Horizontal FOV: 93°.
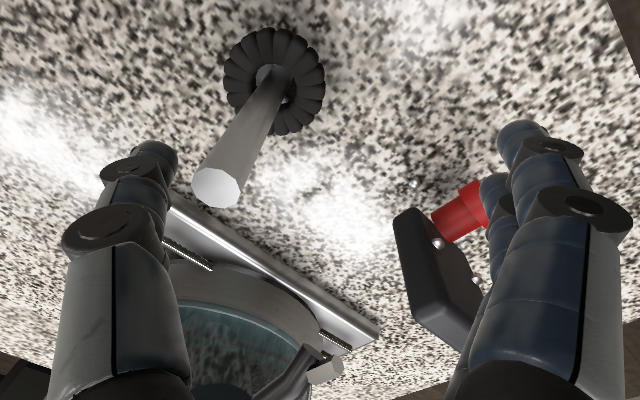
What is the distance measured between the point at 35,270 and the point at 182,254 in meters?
0.287

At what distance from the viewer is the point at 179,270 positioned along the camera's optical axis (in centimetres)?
36.0

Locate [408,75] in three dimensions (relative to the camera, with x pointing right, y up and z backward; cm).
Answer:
(7.6, 10.8, -26.3)

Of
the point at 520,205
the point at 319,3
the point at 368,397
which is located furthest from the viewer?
the point at 368,397

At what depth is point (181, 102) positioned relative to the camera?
28.7 centimetres

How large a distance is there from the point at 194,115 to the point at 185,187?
91 millimetres

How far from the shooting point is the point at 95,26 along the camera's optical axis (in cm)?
25.2

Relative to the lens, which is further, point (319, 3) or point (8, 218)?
point (8, 218)

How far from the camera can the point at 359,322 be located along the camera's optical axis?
1.474 ft

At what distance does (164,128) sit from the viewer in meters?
0.304

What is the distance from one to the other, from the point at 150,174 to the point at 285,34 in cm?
15.1

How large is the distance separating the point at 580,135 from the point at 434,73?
0.157 meters

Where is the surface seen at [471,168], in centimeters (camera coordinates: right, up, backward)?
(15.6, 3.2, -31.3)

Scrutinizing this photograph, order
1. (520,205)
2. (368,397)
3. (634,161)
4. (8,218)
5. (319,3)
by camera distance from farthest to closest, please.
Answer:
(368,397), (8,218), (634,161), (319,3), (520,205)

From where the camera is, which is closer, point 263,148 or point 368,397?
point 263,148

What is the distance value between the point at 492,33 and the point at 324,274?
325 mm

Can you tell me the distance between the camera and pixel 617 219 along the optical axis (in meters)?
0.064

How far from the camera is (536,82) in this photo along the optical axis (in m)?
0.261

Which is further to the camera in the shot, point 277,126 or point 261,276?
point 261,276

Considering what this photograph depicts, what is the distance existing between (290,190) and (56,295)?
0.444m

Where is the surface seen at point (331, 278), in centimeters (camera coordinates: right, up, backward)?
(1.6, -11.0, -42.7)

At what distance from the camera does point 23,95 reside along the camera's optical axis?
0.953ft

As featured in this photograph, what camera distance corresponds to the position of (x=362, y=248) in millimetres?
389
